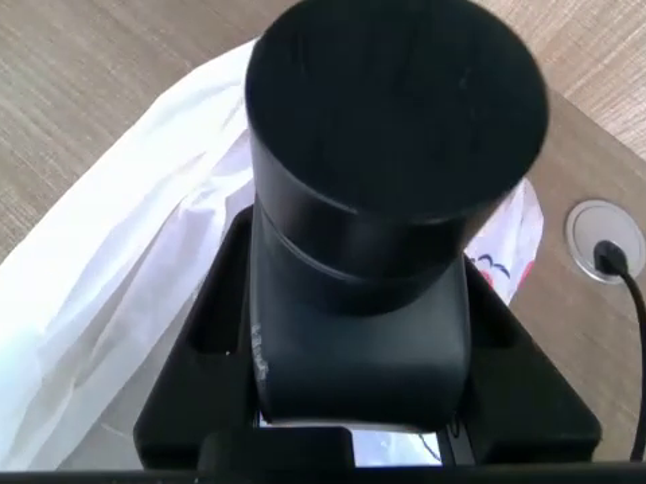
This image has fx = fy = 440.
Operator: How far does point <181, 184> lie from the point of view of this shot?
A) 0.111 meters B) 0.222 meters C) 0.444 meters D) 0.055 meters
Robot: B
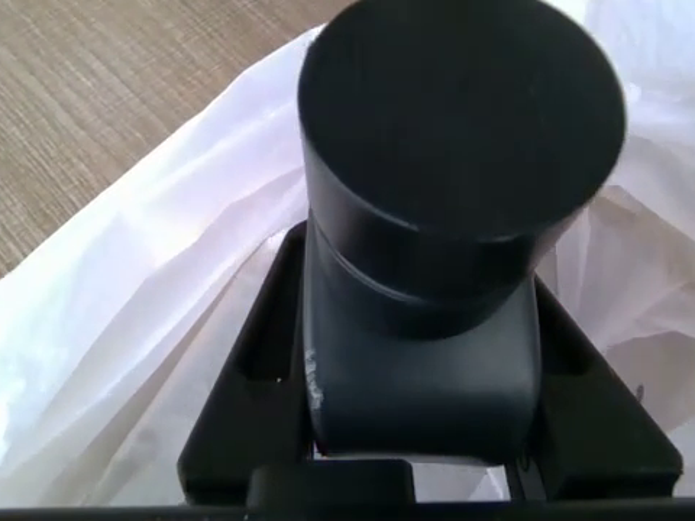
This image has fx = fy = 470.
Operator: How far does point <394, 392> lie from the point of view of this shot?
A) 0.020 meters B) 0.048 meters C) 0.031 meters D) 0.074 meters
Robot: D
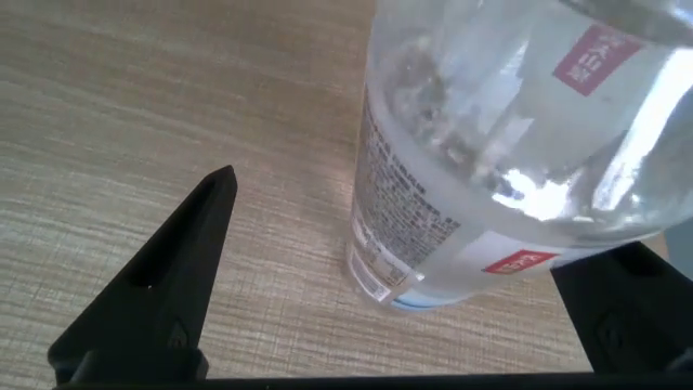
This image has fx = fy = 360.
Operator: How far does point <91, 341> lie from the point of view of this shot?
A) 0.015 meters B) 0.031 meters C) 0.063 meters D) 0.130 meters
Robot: C
